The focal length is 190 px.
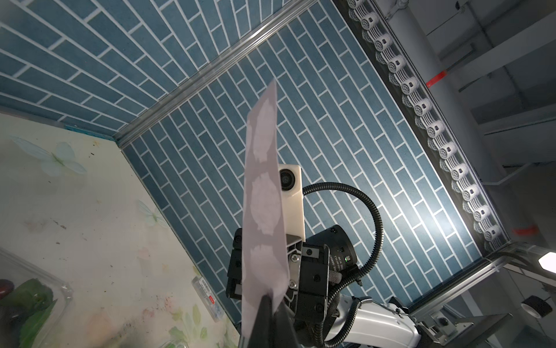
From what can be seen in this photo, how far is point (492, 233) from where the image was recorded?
65.1cm

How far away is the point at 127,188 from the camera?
1.779 ft

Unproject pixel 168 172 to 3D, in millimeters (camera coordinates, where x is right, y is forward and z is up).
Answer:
(-355, 668, 43)

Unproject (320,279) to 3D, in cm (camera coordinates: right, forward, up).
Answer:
(4.3, 17.4, -7.8)

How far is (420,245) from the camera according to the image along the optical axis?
2.207 ft

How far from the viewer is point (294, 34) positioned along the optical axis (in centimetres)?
65.8

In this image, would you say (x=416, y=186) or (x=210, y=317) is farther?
(x=416, y=186)

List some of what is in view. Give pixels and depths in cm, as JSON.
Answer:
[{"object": "lamp strip", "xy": [422, 106], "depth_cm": 64.7}, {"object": "brick wall", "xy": [421, 216], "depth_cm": 67.1}]

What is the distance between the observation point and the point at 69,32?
346mm

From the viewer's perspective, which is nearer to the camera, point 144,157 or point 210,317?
point 210,317

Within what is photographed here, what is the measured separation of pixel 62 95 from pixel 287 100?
22.47 inches

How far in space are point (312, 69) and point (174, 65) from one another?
0.432 m

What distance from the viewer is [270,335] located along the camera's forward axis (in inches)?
2.61

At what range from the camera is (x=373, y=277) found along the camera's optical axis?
2.214ft

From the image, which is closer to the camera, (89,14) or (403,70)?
(89,14)

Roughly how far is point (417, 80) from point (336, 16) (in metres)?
0.335

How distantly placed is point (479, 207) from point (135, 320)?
1004mm

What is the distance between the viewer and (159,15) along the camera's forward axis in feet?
1.365
